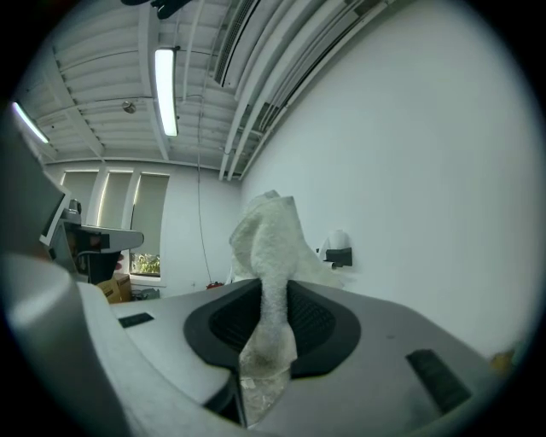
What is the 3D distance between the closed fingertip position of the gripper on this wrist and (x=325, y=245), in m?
0.653

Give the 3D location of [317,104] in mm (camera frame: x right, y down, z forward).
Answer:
(379, -923, 858)

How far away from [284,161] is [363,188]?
2.906 ft

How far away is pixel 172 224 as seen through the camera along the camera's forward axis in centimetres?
211.4

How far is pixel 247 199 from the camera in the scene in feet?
7.665

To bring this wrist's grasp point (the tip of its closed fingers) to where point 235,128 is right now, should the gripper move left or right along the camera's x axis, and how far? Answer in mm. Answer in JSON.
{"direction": "left", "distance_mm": 481}

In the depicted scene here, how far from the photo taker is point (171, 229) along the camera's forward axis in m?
2.087

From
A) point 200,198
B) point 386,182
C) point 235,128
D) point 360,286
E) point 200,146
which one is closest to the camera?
point 386,182

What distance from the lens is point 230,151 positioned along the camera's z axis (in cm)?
194.8

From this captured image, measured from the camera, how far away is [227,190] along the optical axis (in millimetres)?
2765

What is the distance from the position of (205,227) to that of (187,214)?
44.6cm

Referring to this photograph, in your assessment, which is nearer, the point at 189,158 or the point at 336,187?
the point at 336,187

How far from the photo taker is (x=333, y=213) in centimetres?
73.7

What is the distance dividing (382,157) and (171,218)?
9.886ft

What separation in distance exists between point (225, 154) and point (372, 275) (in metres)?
2.284

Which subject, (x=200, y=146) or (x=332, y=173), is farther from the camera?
(x=200, y=146)

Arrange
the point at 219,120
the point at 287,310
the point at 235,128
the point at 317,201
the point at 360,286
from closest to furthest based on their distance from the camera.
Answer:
1. the point at 287,310
2. the point at 360,286
3. the point at 317,201
4. the point at 235,128
5. the point at 219,120

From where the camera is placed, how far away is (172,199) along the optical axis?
7.227ft

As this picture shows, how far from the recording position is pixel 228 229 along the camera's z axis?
2.569 m

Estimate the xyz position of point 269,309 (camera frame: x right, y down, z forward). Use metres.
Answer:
(-0.003, 0.079, 0.093)

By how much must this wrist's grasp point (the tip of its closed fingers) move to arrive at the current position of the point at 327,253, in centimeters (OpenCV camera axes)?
(30.0, 15.8, 54.2)

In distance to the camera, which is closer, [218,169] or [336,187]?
[336,187]

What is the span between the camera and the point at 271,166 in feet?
5.079

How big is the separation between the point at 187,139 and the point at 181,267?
2.359 meters

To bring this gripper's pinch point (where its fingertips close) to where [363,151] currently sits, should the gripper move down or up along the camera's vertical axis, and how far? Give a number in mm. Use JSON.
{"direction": "up", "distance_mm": 389}

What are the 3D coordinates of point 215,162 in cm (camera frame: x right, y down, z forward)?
(-124.1, -111.2, 254.2)

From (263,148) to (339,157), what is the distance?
1441 mm
